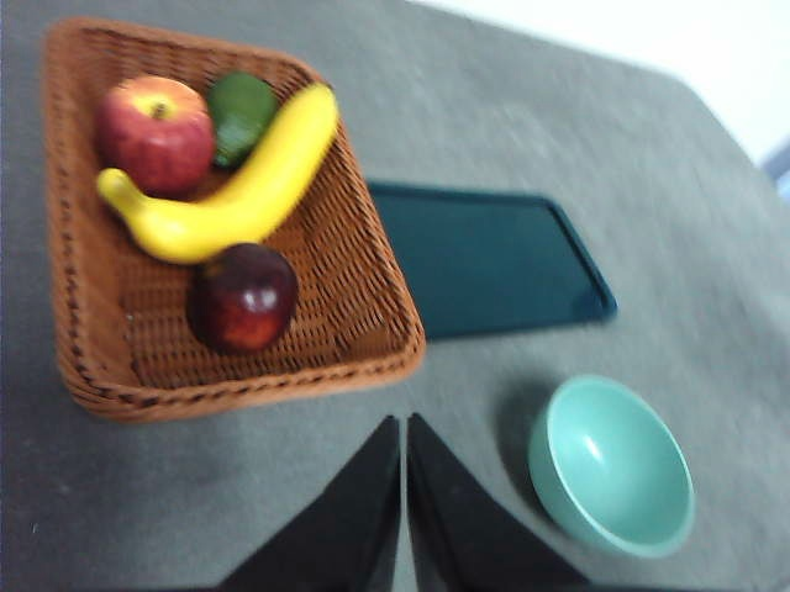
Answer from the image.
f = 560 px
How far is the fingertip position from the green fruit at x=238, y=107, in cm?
33.3cm.
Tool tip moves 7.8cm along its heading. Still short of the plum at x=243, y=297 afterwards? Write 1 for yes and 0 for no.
1
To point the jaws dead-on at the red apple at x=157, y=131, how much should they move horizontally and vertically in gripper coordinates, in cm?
Left: 14.6cm and up: 4.6cm.
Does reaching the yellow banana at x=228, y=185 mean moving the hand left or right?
Left.
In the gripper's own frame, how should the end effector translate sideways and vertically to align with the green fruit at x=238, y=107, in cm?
Left: 11.6cm and up: 5.7cm.
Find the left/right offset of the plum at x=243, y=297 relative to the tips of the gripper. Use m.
Left: 0.089m.
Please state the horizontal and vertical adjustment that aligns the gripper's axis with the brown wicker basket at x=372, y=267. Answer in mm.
Left: 23mm and down: 42mm.
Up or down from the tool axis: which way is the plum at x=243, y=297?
Down.
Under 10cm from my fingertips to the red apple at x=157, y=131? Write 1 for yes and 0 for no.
0
